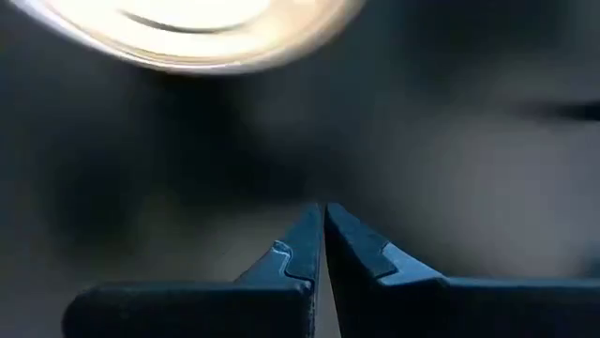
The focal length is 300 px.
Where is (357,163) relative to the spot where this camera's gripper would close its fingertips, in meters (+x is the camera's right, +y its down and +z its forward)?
(0.014, -0.021, 0.020)

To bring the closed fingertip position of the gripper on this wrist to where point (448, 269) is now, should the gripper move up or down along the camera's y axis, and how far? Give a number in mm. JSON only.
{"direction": "down", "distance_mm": 33}

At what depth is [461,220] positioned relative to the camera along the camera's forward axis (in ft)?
0.495

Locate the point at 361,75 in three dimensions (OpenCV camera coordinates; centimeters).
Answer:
(2.5, -3.8, 12.3)

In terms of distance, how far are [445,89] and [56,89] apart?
0.486 feet

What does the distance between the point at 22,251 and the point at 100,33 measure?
3.01 inches

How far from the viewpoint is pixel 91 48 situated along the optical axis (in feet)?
0.318

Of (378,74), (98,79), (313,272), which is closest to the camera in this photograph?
(313,272)

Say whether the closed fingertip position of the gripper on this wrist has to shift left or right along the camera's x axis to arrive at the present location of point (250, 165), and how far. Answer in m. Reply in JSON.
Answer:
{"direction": "left", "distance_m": 0.029}

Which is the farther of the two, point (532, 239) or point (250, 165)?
point (532, 239)

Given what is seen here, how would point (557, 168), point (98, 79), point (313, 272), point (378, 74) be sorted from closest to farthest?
point (313, 272) → point (98, 79) → point (378, 74) → point (557, 168)

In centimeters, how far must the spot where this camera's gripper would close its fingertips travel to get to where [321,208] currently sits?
1.7

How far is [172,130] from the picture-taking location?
0.108m

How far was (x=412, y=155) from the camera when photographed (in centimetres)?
13.6

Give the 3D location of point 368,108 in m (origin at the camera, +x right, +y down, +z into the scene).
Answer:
(0.029, -0.025, 0.127)

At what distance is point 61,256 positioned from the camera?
0.343ft

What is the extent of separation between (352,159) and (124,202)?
8.9 cm

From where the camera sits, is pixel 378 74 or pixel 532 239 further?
pixel 532 239

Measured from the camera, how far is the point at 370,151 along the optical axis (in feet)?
0.428

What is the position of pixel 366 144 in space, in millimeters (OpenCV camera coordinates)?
(28, -11, 129)

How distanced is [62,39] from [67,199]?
5.1cm

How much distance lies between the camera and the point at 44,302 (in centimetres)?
10.5

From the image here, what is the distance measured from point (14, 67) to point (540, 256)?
0.251 m

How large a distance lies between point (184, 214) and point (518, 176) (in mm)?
163

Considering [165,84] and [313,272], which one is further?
[165,84]

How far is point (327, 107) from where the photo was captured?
0.122 metres

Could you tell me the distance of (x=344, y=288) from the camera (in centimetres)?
8.0
